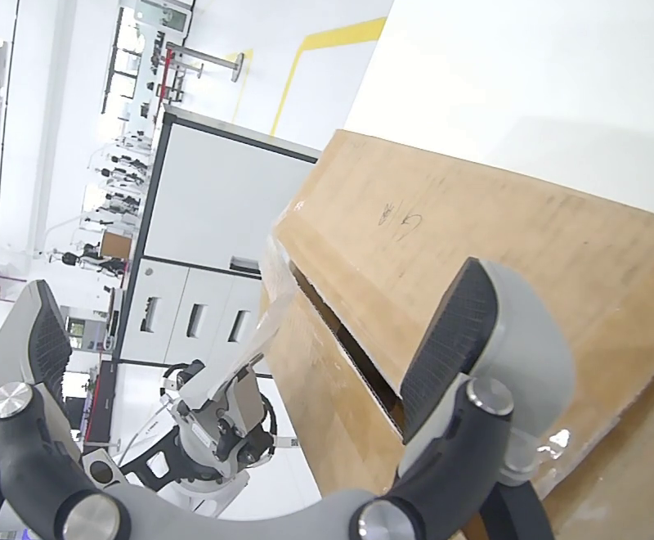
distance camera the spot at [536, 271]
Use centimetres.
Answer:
About 19.3 centimetres.
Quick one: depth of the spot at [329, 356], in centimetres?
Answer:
About 30.8 centimetres.
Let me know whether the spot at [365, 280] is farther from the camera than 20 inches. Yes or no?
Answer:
No.
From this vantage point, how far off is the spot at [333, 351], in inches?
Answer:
About 11.9 inches.
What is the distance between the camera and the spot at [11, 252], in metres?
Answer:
About 5.357 metres.
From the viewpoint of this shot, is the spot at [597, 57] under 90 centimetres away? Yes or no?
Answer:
Yes.
